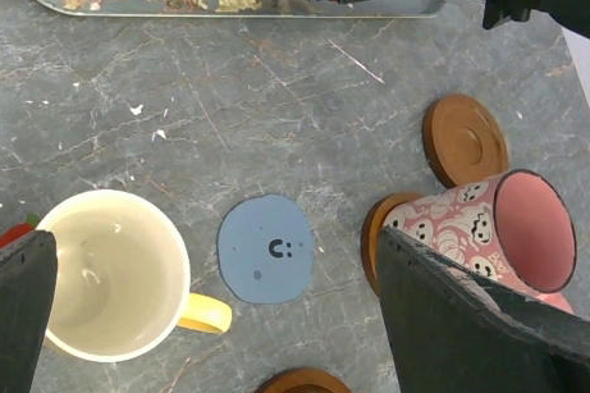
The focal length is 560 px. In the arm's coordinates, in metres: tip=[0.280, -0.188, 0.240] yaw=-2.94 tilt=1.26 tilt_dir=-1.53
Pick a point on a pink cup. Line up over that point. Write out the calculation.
Pink cup: pixel (515, 219)
Spot straight below the gripper: (55, 313)
Gap right in the image ≈ 0.300 m
Gap up in the image ≈ 0.066 m
Image right, in the arm's axes = (cos(yaw), sin(yaw)) = (cos(-2.94), sin(-2.94)) = (-0.980, -0.200)
Image up, in the arm's axes = (-sin(yaw), cos(yaw)) = (0.200, -0.980)
Move = gap right × image right + gap up × image up = 0.300 × (-0.980, -0.200) + 0.066 × (0.200, -0.980) = (-0.281, -0.125) m
Goal = tip + move = (0.280, -0.188) + (-0.281, -0.125) = (-0.001, -0.313) m
Distance to move = √((-0.281)² + (-0.125)²) = 0.308 m
Lined up already (within 0.02 m)? 0.308 ≥ 0.02, so no
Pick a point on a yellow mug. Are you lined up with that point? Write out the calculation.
Yellow mug: pixel (122, 298)
Spot straight below the gripper: (55, 313)
Gap right in the image ≈ 0.035 m
Gap up in the image ≈ 0.008 m
Image right, in the arm's axes = (cos(yaw), sin(yaw)) = (cos(-2.94), sin(-2.94)) = (-0.980, -0.200)
Image up, in the arm's axes = (-sin(yaw), cos(yaw)) = (0.200, -0.980)
Move = gap right × image right + gap up × image up = 0.035 × (-0.980, -0.200) + 0.008 × (0.200, -0.980) = (-0.033, -0.015) m
Goal = tip + move = (0.280, -0.188) + (-0.033, -0.015) = (0.247, -0.203) m
Distance to move = √((-0.033)² + (-0.015)²) = 0.036 m
Lined up (within 0.02 m)? 0.036 ≥ 0.02, so no
